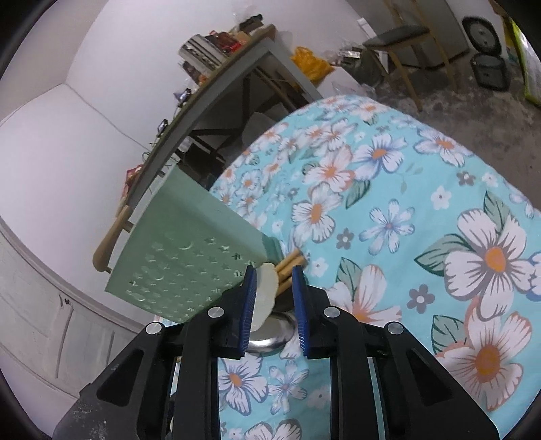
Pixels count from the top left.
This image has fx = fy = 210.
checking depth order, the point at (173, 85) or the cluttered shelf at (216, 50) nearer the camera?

cluttered shelf at (216, 50)

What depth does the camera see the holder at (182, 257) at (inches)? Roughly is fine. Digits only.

7

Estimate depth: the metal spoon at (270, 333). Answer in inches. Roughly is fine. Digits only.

6

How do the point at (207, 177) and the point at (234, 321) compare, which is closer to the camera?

point at (234, 321)

